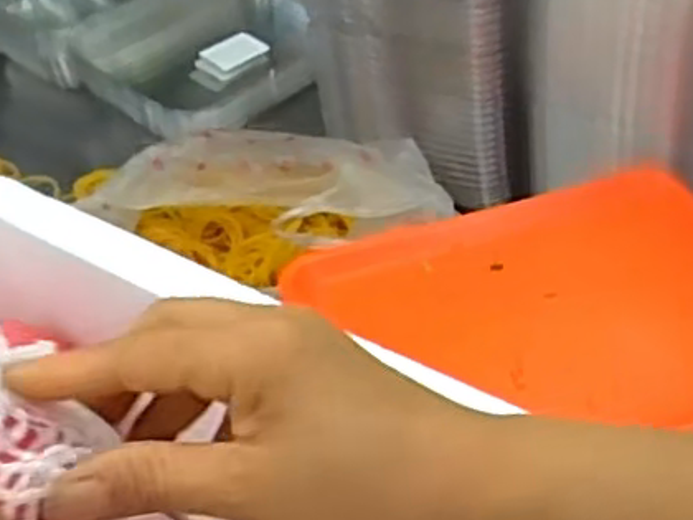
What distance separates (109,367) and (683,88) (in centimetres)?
53.1

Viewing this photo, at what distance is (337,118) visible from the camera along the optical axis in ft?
2.914

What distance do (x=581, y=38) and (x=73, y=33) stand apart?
0.583 metres

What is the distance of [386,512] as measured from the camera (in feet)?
0.861

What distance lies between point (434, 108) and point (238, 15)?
1.550 feet

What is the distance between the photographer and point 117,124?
109.4cm

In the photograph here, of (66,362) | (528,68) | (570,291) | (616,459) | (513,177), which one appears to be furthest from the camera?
(513,177)

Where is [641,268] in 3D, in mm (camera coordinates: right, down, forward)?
(201, 5, 643)

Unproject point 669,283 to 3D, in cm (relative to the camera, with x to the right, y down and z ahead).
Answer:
(21.6, 1.5, 62.9)

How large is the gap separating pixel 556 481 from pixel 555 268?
41.8cm

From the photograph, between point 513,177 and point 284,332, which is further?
point 513,177

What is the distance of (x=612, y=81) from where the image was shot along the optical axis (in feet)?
2.294

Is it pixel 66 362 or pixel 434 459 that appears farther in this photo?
pixel 66 362

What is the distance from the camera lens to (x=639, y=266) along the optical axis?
25.44 inches

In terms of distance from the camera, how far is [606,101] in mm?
712

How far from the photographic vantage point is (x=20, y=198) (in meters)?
0.536

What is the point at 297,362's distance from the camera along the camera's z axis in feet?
0.889

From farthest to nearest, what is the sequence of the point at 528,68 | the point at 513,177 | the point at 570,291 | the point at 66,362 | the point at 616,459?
the point at 513,177
the point at 528,68
the point at 570,291
the point at 66,362
the point at 616,459

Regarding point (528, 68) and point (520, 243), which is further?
point (528, 68)

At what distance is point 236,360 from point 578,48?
504mm

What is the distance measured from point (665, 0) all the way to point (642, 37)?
0.032m

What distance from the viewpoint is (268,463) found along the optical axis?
0.270 meters

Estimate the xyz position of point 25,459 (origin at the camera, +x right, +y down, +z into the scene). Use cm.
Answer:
(-8.4, 5.4, 28.5)
